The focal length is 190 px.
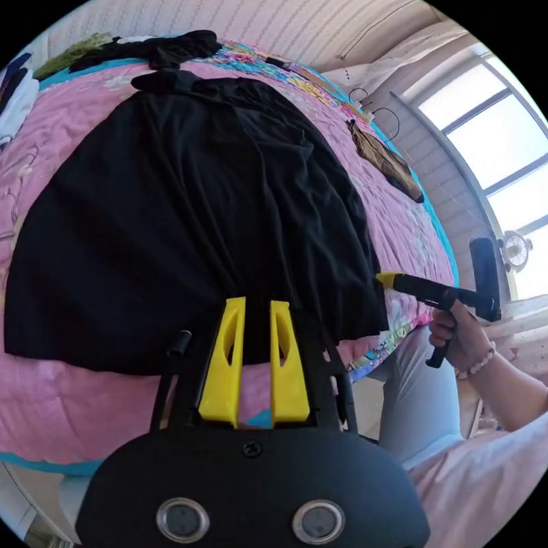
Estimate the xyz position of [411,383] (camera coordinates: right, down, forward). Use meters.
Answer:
(0.310, 0.226, 0.311)

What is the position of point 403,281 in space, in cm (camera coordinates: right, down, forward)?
(20.5, 0.6, 26.5)

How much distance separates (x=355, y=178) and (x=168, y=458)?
19.97 inches

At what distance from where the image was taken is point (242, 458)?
0.036 m

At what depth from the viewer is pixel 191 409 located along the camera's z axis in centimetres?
5.3

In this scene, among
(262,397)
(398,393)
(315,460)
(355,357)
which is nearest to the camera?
(315,460)

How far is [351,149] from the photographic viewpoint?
19.25 inches

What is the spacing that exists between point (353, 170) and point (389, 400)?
0.553 m

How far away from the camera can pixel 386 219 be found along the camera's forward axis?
394 mm

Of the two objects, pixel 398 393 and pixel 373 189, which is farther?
pixel 373 189

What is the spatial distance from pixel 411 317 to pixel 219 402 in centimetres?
43.7

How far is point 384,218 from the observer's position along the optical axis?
0.393 meters

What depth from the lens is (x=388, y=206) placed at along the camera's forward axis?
0.442 meters

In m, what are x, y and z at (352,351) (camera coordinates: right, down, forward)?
(0.111, 0.104, 0.237)

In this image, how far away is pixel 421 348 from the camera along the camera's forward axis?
14.07 inches

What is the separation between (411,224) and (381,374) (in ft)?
1.472

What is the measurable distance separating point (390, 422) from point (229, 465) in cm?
44.0

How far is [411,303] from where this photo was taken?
0.354 m

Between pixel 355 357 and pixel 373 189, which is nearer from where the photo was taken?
pixel 355 357

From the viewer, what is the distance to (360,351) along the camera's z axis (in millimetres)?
245

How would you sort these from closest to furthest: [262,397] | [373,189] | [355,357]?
[262,397]
[355,357]
[373,189]

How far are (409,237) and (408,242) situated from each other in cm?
3.3

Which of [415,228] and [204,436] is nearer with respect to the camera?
[204,436]
